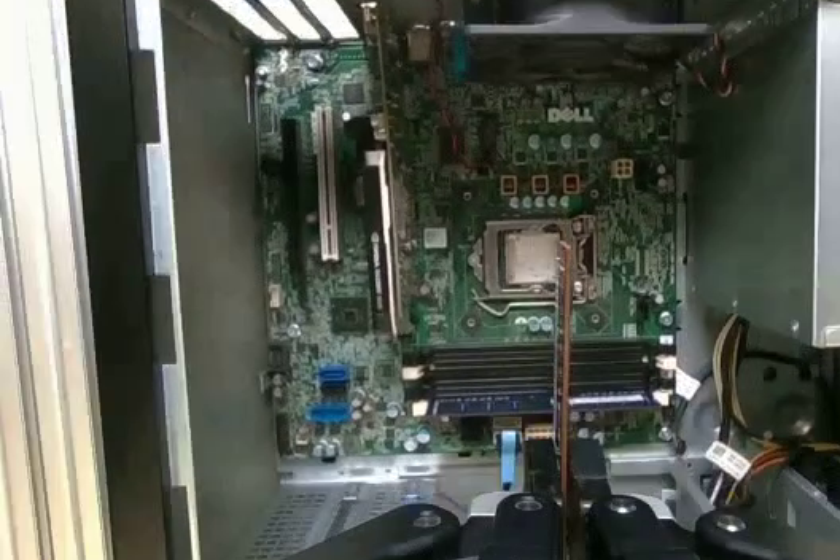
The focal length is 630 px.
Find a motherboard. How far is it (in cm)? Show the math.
Location: (425, 190)
Edge pixels: (267, 253), (675, 240)
Apparent size = sqrt((675 - 267)^2 + (253 - 240)^2) = 408 px
True size ≈ 24.4 cm
Distance = focal length * true size / apparent size = 630 * 24.4 / 408 = 37.7 cm
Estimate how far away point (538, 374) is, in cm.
37.7
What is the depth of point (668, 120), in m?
0.37
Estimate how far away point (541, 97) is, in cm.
36.7
